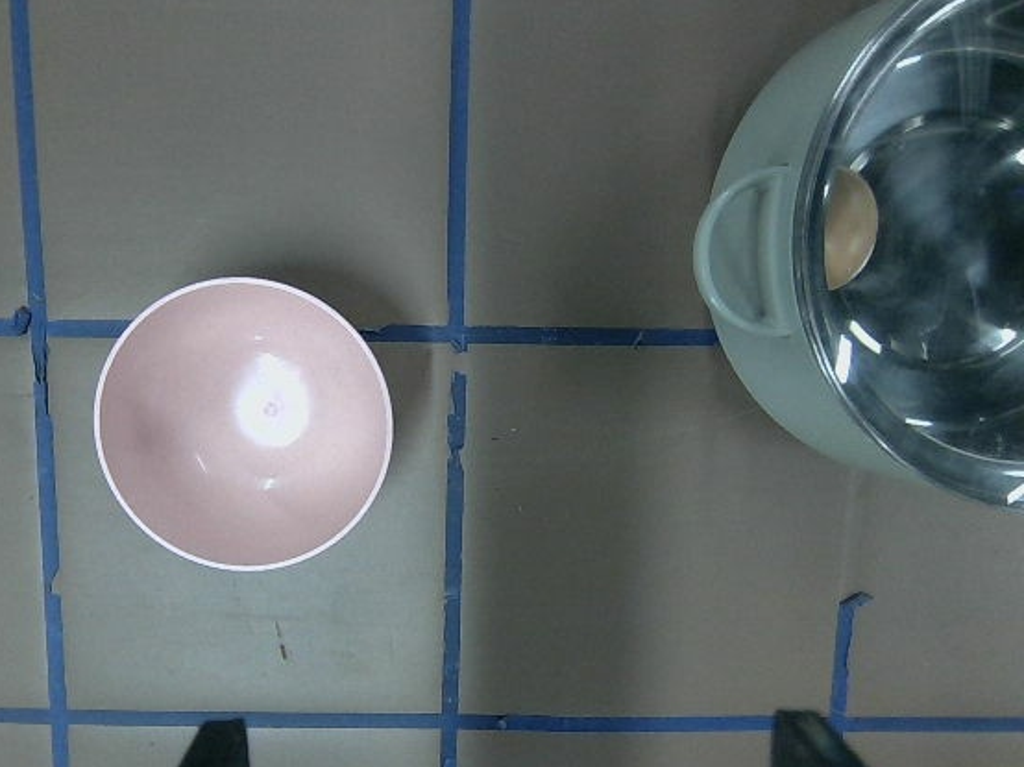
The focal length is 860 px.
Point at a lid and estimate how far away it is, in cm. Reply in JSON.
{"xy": [910, 196], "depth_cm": 44.6}
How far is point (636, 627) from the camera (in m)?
0.517
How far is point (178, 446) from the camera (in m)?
0.480
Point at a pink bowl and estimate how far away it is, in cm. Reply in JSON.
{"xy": [244, 405], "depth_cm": 48.8}
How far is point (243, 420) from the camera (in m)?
0.489
